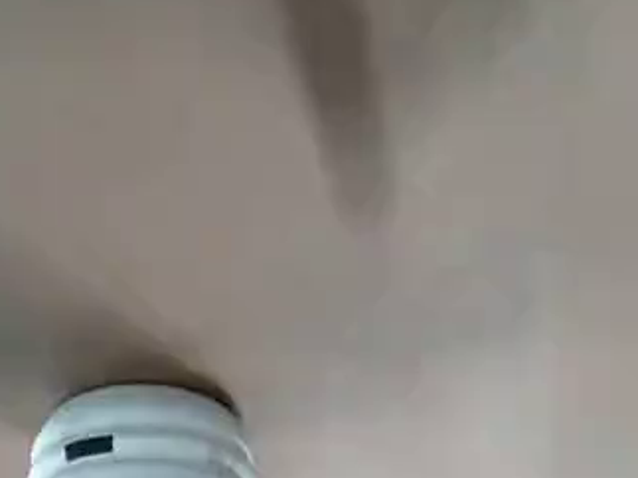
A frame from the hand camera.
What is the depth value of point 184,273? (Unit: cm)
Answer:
about 18.1 centimeters
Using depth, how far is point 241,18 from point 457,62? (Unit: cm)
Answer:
about 4.0 centimeters
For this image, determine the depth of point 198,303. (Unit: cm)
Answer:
about 18.9 centimeters
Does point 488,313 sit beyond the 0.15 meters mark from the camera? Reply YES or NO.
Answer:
YES
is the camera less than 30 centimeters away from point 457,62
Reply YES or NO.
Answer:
YES
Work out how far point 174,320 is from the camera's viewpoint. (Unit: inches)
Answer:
about 7.6 inches
